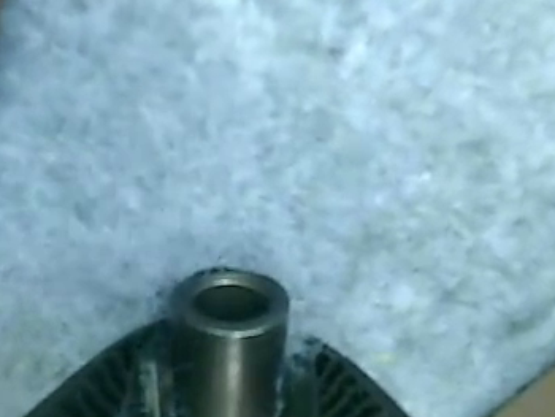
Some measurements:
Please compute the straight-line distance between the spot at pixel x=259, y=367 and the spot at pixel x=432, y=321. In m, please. 0.030
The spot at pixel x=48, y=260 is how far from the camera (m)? 0.112
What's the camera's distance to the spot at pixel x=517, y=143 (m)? 0.099
